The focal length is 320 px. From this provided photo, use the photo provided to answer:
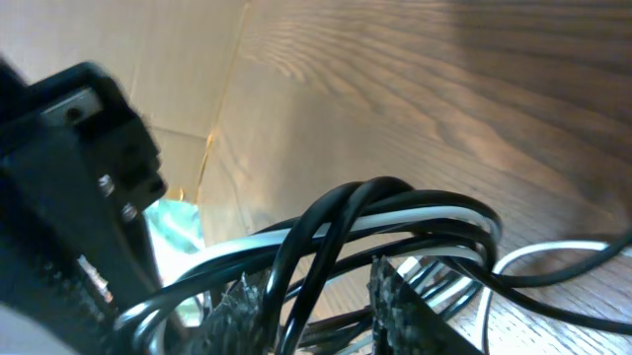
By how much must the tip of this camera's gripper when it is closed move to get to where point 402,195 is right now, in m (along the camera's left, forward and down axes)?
(-0.027, 0.001, -0.029)

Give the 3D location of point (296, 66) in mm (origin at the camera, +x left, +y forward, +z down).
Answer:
(23, 454, -156)

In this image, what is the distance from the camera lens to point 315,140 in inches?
14.38

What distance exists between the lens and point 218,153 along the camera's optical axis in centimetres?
80.5

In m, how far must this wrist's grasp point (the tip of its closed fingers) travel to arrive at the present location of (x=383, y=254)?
0.02

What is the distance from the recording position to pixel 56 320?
0.287ft

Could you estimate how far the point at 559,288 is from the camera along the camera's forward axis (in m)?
0.14

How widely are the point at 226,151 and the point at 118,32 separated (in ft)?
1.25

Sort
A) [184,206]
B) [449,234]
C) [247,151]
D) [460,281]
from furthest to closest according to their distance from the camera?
[184,206] → [247,151] → [460,281] → [449,234]

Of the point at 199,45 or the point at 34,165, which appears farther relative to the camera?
the point at 199,45

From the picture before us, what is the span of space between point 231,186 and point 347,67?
0.40 metres

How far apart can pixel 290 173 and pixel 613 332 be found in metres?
0.33

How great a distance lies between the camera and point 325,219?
87mm

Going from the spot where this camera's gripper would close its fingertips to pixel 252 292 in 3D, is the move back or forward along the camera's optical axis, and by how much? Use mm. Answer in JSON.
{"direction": "back", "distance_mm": 21}

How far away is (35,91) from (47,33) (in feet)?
2.67

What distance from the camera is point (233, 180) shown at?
0.64 metres

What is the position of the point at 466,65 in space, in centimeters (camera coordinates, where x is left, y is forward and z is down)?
(-9.9, 20.5, -7.1)

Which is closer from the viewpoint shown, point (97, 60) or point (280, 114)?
point (280, 114)

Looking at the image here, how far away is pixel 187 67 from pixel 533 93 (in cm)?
83.1

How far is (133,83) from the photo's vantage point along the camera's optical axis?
79.9 cm

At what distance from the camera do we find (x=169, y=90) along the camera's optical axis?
0.83 m

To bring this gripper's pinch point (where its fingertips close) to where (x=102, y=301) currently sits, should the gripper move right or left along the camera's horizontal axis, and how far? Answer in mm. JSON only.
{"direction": "left", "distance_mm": 62}

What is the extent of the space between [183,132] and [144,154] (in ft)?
2.63

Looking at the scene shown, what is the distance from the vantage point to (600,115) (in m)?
0.14

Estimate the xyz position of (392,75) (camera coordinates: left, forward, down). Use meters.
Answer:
(-0.066, 0.267, -0.084)

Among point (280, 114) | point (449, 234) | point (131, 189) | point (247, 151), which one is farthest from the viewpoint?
point (247, 151)
